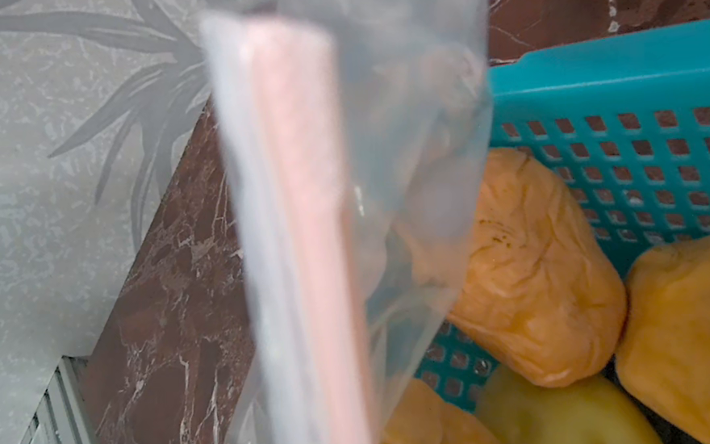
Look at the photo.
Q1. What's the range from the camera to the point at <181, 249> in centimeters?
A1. About 54.9 centimeters

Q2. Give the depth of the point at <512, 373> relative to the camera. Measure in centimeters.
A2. About 22.0 centimeters

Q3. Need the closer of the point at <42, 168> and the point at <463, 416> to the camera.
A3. The point at <463, 416>

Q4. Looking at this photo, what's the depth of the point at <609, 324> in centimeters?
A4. About 18.9 centimeters

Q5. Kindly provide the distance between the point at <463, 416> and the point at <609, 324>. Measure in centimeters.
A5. About 5.8 centimeters

